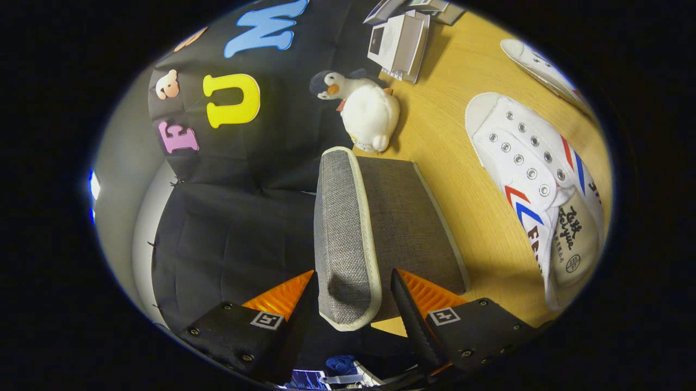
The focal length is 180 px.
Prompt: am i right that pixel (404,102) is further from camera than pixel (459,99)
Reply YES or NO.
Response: YES

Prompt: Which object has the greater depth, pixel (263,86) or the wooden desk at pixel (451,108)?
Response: Pixel (263,86), it's more distant.

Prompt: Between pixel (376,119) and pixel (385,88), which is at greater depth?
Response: Pixel (385,88) is farther.

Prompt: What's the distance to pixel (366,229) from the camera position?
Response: About 15.1 cm.

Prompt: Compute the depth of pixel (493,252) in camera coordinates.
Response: Roughly 15.6 cm.

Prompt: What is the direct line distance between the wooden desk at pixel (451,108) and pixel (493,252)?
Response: I get 24.3 cm.

